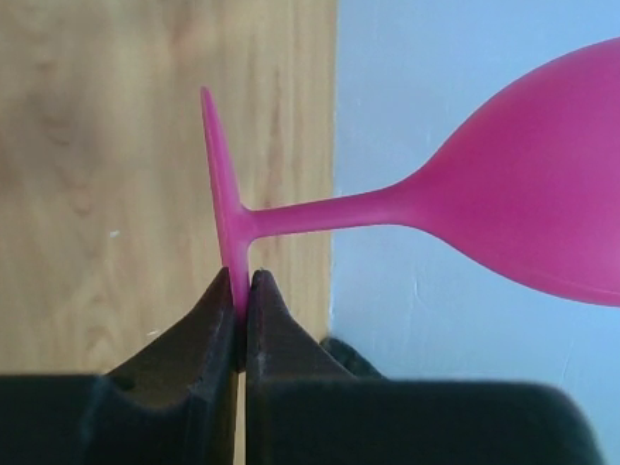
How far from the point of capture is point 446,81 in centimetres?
45.0

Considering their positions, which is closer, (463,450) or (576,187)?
(463,450)

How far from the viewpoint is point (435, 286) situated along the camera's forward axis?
0.550m

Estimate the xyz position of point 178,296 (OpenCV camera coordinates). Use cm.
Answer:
(-6.8, 3.3, 28.2)

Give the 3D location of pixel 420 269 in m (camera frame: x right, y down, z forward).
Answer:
(0.106, 0.035, 0.546)

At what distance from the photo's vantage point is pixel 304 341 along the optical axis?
0.095 m

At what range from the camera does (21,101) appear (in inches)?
6.43

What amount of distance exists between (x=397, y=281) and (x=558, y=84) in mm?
427

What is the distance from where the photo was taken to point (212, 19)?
10.42 inches

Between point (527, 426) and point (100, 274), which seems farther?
point (100, 274)

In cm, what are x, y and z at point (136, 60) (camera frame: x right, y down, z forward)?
(-7.0, -6.9, 21.3)

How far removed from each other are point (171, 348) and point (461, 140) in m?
0.099

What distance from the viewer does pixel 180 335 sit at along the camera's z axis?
0.314 ft

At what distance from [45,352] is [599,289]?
0.588 feet

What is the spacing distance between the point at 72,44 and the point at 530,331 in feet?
1.604

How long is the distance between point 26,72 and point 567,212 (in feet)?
0.521

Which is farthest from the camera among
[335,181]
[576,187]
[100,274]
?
[335,181]

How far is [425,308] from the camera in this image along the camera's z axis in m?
0.568

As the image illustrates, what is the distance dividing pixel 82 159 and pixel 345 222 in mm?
105

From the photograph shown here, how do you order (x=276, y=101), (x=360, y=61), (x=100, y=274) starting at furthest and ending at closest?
1. (x=360, y=61)
2. (x=276, y=101)
3. (x=100, y=274)

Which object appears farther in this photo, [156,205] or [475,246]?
[156,205]

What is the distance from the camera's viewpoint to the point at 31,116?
168mm

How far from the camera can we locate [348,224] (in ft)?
0.493
